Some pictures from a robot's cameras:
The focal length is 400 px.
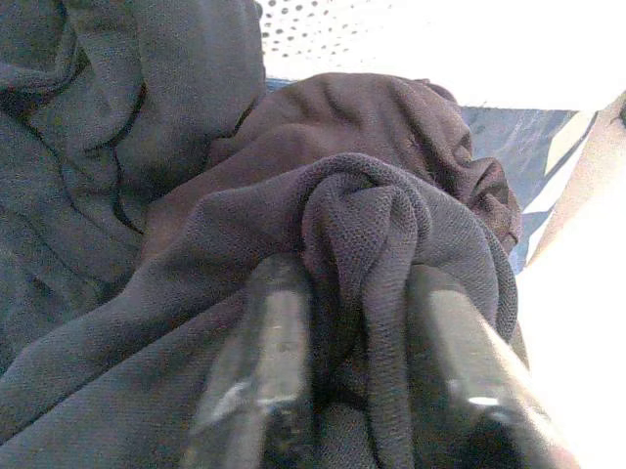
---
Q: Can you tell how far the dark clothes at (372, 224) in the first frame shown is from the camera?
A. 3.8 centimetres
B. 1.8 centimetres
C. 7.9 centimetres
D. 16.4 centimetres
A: C
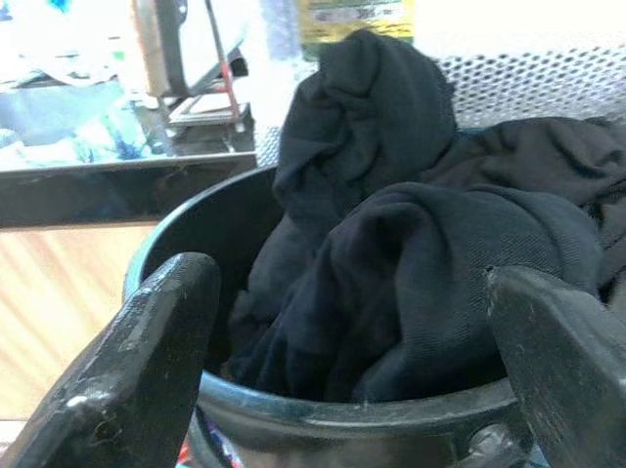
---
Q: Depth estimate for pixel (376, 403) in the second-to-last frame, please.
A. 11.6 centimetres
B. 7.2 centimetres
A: B
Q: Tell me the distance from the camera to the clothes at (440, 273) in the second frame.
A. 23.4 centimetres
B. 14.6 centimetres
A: B
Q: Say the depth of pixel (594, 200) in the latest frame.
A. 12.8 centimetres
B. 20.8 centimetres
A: B
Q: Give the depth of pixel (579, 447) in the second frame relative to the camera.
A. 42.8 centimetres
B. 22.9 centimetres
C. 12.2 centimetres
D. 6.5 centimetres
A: D
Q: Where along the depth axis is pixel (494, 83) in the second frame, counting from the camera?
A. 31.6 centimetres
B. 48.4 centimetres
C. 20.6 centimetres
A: A
